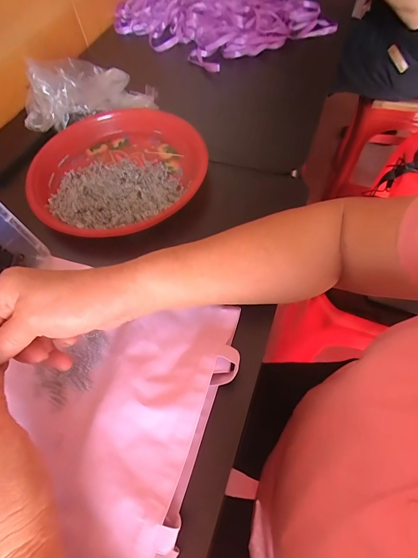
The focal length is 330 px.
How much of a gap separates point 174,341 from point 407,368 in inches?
7.64

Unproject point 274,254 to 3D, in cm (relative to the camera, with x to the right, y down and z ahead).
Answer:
(6.0, -2.2, 29.7)

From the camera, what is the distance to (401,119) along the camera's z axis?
3.402 ft

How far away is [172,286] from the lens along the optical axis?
272 mm

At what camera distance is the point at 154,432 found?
271 millimetres

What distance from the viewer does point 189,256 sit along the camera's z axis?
28.2 cm

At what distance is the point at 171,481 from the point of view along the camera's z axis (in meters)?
0.25

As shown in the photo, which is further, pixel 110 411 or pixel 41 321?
pixel 110 411

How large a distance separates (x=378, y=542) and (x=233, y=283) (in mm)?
195

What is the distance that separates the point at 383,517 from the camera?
0.19 meters

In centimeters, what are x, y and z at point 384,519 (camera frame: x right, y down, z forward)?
(10.3, 14.2, 19.3)

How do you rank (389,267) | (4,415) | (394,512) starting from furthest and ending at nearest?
1. (389,267)
2. (4,415)
3. (394,512)

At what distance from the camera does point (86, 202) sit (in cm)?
42.1

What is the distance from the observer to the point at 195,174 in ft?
1.42

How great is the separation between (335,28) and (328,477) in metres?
0.73

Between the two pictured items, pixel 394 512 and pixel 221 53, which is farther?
pixel 221 53

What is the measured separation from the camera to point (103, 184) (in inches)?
17.09

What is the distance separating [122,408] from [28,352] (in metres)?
0.09

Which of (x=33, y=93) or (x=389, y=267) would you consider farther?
(x=33, y=93)

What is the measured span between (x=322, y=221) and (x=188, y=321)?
0.17 meters

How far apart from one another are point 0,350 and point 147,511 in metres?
0.16

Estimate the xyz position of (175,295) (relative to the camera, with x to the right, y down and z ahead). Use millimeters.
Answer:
(-28, 14, 276)

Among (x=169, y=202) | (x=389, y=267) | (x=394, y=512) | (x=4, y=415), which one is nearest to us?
(x=394, y=512)
